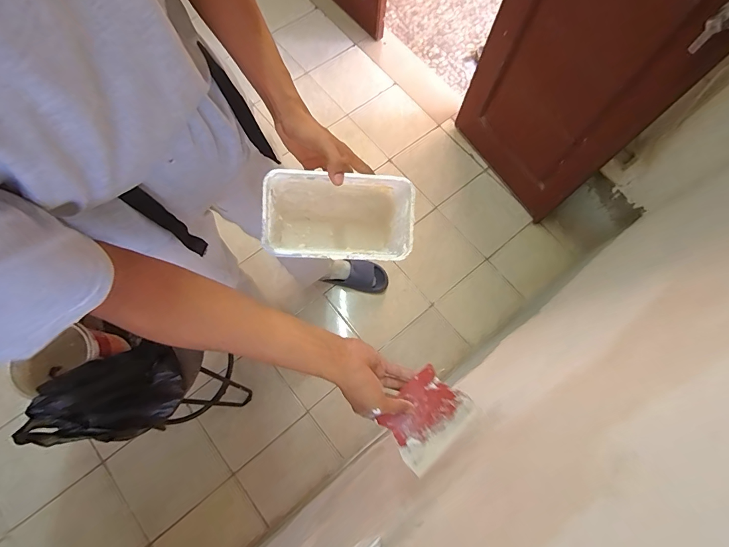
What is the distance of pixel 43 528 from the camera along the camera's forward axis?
3.696ft

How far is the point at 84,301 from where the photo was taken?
0.335 meters

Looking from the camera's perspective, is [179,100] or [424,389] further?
[424,389]

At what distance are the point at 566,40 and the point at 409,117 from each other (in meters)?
0.686

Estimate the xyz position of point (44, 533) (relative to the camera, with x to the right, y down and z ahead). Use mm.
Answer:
(-954, 775, 1120)

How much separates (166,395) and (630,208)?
1.507 m

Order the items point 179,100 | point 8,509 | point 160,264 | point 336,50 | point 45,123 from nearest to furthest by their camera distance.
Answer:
point 45,123, point 179,100, point 160,264, point 8,509, point 336,50

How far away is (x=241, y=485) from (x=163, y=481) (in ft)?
0.777

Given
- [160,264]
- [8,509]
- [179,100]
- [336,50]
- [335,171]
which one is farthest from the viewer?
[336,50]

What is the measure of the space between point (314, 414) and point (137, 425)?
58.9 cm

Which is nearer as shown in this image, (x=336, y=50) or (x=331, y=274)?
(x=331, y=274)

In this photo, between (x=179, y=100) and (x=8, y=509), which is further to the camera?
(x=8, y=509)

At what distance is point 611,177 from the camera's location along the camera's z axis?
128.0 centimetres

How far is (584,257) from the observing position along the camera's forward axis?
144.1cm

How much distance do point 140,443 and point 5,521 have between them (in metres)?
0.417

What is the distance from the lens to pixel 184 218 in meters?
0.557

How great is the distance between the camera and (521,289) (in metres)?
1.459

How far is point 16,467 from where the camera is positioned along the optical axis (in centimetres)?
120.0

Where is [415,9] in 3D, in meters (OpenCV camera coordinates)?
(0.271, -1.397, 1.987)

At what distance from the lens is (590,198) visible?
1417mm

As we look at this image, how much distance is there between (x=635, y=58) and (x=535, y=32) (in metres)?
0.313

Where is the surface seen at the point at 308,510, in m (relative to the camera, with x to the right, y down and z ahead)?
(-0.177, 0.754, 1.195)

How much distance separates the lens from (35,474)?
47.26 inches
